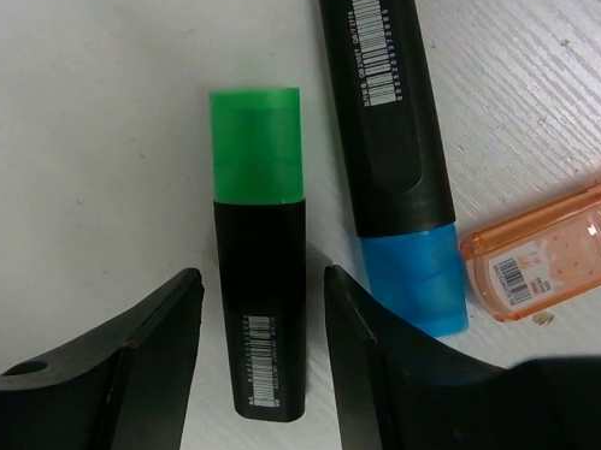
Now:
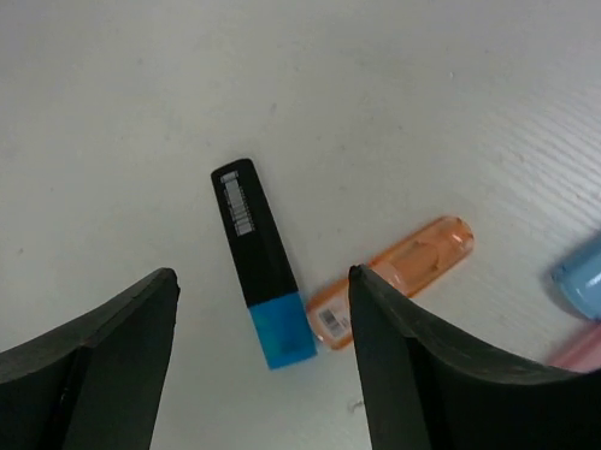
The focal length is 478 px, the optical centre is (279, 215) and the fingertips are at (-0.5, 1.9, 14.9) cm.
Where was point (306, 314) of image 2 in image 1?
[465, 261]
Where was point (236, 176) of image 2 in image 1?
out of view
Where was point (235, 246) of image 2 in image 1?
[353, 124]
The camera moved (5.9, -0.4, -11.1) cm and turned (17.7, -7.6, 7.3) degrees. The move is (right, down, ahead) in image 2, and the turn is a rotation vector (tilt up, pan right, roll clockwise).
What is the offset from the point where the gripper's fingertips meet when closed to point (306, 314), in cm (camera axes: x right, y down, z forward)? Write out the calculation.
Same point in image 1: (465, 261)
Lens distortion: small
With the camera's turn undone = (465, 261) rotated by (-17.7, 7.6, -7.3) degrees = (576, 395)
Shift in x = 576 − 306 = 270 px
Pixels from centre = 576 − 279 = 297 px
Depth = (focal length × move right − pixels from centre × move ahead) / shift = (478 × 5.9 − 297 × (-11.1)) / 270 = (2820.2 − (-3296.7)) / 270 = 6116.9 / 270 = 22.7 cm
Right of the camera = (x − centre x) × depth / focal length = (306 − 279) × 22.7 / 478 = 1.3 cm
Down from the camera = (y − centre y) × depth / focal length = (314 − 215) × 22.7 / 478 = 4.7 cm
Offset = (right, down, depth) − fingertips = (1.3, 4.7, 22.7) − (-0.5, 1.9, 14.9) = (1.8, 2.8, 7.8) cm
Would closing now pinch that exact spot? no
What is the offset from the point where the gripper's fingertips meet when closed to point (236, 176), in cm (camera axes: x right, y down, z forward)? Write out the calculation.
Same point in image 1: out of view, so can't triangulate
Estimated depth ≈ 24.4 cm
Right of the camera = (x − centre x) × depth / focal length = (236 − 279) × 24.4 / 478 = -2.2 cm
Down from the camera = (y − centre y) × depth / focal length = (176 − 215) × 24.4 / 478 = -2.0 cm
Offset = (right, down, depth) − fingertips = (-2.2, -2.0, 24.4) − (-0.5, 1.9, 14.9) = (-1.7, -3.9, 9.5) cm
Would closing now pinch that exact spot? no
